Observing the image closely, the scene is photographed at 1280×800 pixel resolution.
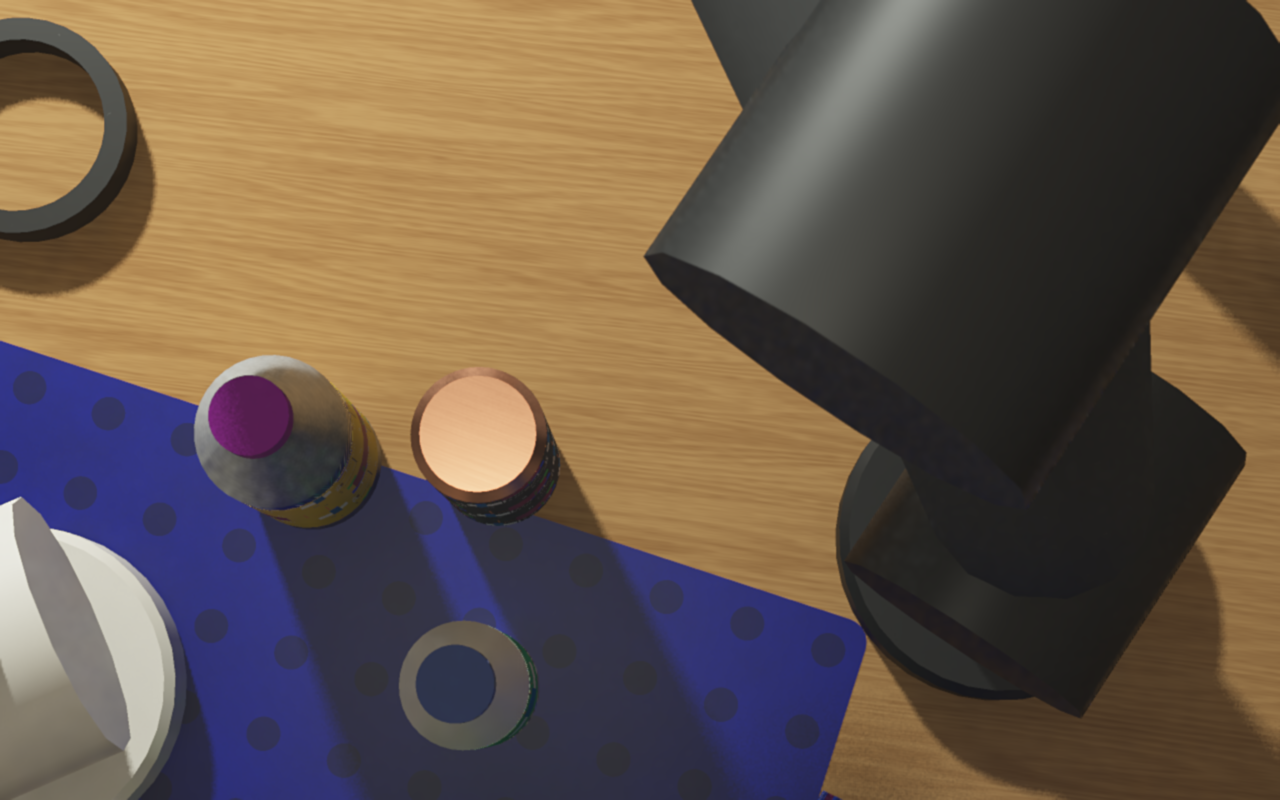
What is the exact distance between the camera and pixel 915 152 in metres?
0.567

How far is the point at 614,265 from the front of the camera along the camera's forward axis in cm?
117.8

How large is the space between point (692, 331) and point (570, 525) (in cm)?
10.0

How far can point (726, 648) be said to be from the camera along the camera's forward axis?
3.799ft

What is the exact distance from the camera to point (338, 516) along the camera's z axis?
114.0 cm

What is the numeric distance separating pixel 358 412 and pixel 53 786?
0.201m

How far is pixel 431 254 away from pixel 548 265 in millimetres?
52

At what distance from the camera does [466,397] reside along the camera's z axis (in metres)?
1.037

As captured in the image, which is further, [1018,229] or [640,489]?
[640,489]

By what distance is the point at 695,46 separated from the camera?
46.83 inches

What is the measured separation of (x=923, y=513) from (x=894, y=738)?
0.698ft

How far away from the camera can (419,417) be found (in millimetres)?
1037

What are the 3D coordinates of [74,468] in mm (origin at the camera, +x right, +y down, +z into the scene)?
(-247, 30, 1170)

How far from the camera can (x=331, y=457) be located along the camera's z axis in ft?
3.402

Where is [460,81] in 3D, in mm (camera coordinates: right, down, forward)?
(-80, -141, 1189)

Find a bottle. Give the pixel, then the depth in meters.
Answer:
[468,686], 1.019 meters

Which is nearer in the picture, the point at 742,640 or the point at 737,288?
the point at 737,288

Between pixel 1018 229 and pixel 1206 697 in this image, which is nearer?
pixel 1018 229
